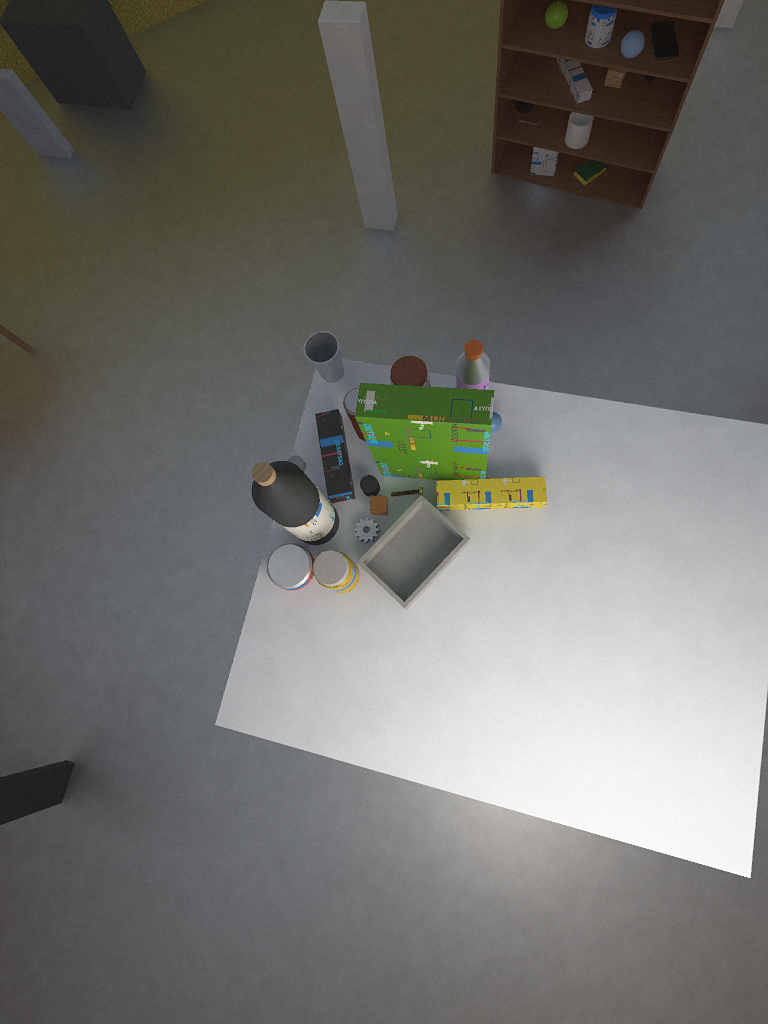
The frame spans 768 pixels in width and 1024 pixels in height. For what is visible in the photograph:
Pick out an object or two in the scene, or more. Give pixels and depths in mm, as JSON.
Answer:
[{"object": "box", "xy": [426, 430], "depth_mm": 857}, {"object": "can", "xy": [290, 566], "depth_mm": 1055}]

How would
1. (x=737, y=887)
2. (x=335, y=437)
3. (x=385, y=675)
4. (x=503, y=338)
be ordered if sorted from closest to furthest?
(x=385, y=675), (x=335, y=437), (x=737, y=887), (x=503, y=338)

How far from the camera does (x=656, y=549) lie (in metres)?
1.01

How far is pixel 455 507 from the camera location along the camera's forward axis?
3.463 ft

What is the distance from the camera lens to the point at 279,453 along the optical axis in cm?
217.2

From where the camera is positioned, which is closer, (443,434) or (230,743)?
(443,434)

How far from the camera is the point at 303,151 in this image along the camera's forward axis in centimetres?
250.2

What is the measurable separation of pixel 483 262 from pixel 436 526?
1574 mm

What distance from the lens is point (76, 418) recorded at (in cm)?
232.8

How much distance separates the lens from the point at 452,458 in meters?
0.96

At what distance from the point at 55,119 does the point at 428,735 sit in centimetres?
327.7

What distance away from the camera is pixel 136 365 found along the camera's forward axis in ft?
7.71

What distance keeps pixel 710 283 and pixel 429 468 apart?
171.7 centimetres

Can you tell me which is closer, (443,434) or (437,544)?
(443,434)

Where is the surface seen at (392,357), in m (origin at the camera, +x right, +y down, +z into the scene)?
(0.032, -0.587, 2.207)

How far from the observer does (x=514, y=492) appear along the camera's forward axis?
3.383 feet

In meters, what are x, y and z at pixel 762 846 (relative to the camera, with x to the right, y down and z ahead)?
(1.089, 0.962, 1.671)

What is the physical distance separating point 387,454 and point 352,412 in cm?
9.8
